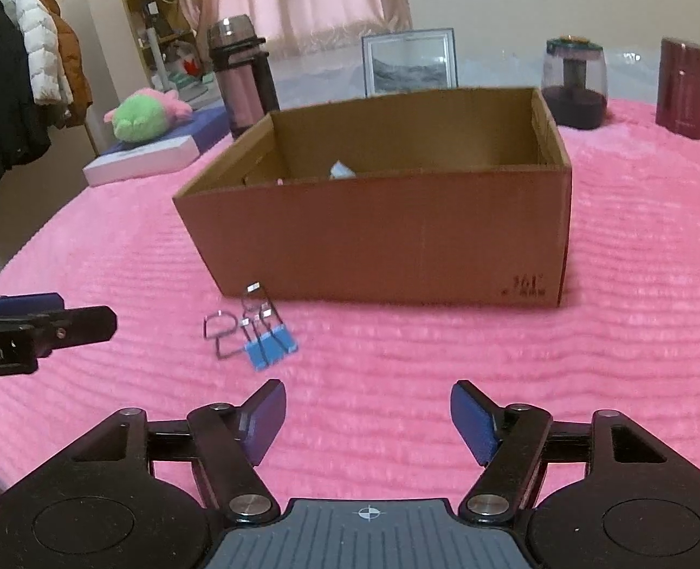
### ok so the surface at (x=528, y=12) and the green plush toy at (x=144, y=116), which one is further away from the camera in this shot
the surface at (x=528, y=12)

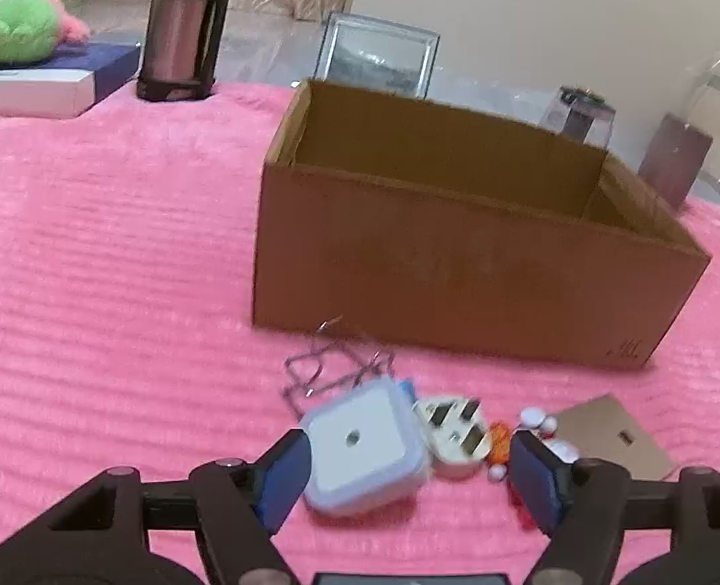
### ok so the dark thermos at (x=183, y=15) and the flat gold square at (x=613, y=440), which one is further away from the camera in this shot
the dark thermos

